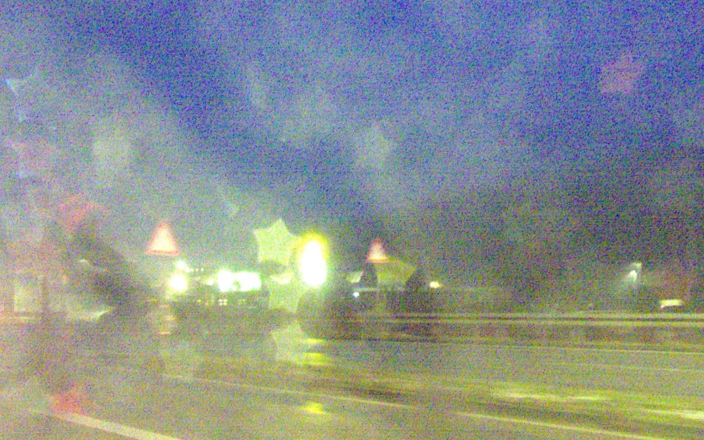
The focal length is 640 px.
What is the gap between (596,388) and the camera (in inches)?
343

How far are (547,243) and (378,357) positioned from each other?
103 feet

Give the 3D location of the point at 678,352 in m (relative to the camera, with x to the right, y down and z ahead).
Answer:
(6.90, 2.73, 13.56)

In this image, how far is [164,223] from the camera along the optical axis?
13336 mm

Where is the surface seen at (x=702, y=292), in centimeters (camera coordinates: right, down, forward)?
(988, 201, 1825)

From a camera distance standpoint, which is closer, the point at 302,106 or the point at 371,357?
the point at 302,106

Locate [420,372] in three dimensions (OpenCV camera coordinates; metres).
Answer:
(1.15, 2.51, 10.59)

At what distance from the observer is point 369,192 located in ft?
64.9

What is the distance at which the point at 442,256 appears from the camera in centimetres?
6534

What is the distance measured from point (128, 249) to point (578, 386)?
352 inches

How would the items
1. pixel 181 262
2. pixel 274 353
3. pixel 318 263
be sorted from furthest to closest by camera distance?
pixel 318 263 > pixel 274 353 > pixel 181 262

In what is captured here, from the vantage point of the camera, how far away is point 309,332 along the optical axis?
21.4m

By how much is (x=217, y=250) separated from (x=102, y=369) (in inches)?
129

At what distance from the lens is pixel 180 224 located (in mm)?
13500

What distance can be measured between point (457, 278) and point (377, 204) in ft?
147

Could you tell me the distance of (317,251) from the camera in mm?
75425

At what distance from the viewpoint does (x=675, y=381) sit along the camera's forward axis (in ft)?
30.0

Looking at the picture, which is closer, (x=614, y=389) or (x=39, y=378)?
(x=614, y=389)

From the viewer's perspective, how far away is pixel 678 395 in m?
8.19

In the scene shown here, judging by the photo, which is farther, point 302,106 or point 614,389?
point 614,389

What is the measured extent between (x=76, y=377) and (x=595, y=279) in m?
17.5

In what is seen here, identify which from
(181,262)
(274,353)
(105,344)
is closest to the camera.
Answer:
(181,262)

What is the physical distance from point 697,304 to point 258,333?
1409 cm
